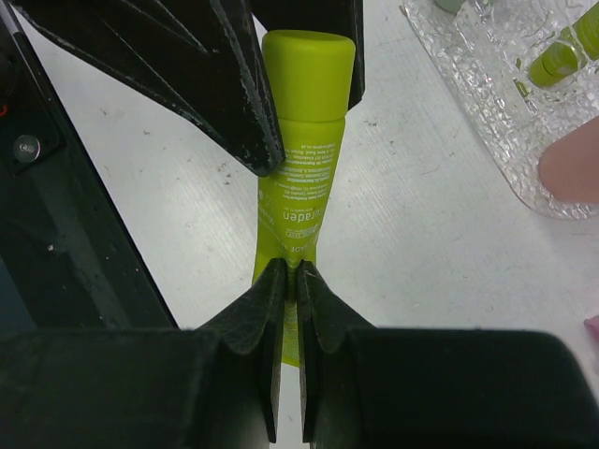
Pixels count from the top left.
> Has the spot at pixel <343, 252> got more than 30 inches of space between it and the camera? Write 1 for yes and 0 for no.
0
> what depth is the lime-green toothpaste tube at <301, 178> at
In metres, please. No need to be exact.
0.12
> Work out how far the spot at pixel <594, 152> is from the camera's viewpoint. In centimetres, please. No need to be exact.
25
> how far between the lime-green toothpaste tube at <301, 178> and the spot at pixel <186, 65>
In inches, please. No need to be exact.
2
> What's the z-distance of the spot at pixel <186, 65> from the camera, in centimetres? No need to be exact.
10
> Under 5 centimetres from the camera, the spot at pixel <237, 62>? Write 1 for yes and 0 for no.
0
